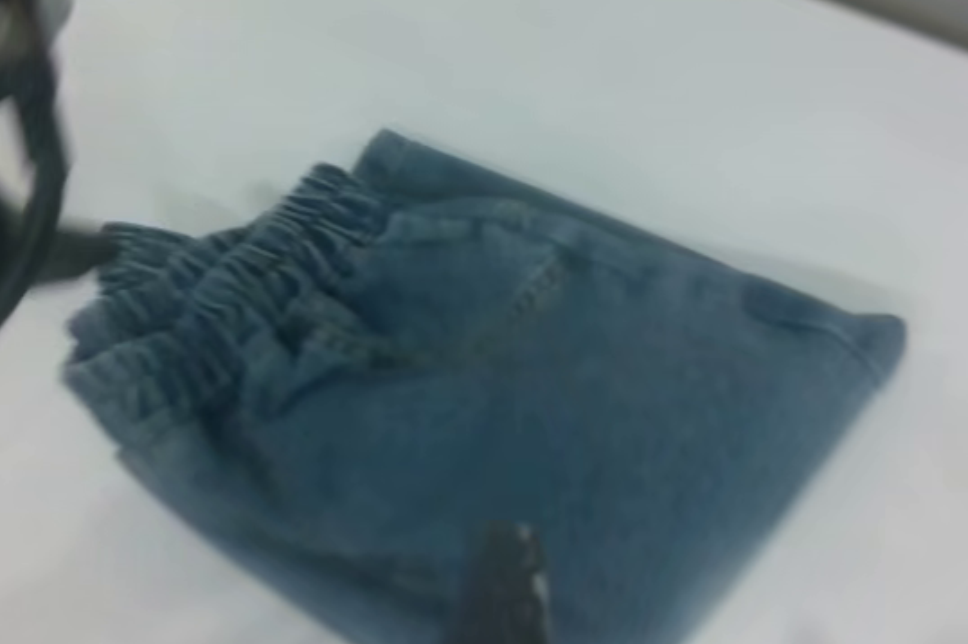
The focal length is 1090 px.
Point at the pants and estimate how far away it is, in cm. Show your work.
Location: (569, 398)
Edges: (99, 289), (768, 535)
Apparent span = sqrt((768 - 99)**2 + (535 - 289)**2) = 713 px
Real span ~ 32.0 cm
Depth = focal length * real span / apparent span = 1090 * 32.0 / 713 = 48.9 cm
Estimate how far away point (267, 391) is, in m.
0.49
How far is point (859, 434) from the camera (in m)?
0.43
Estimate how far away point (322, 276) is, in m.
0.51
